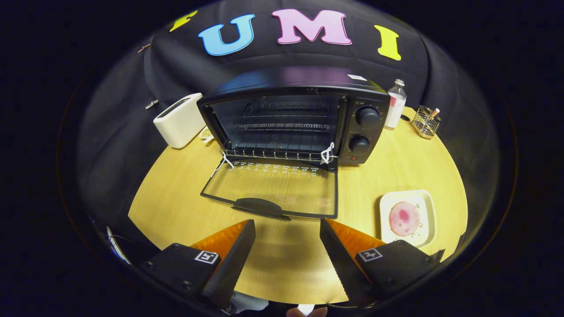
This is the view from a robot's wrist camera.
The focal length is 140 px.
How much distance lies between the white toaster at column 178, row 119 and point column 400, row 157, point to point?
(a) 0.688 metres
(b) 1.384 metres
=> a
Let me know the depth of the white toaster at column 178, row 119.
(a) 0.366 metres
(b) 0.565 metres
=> a
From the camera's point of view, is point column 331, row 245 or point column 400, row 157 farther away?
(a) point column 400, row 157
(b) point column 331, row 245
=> a
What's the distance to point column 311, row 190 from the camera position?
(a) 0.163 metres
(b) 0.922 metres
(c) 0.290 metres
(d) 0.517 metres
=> c
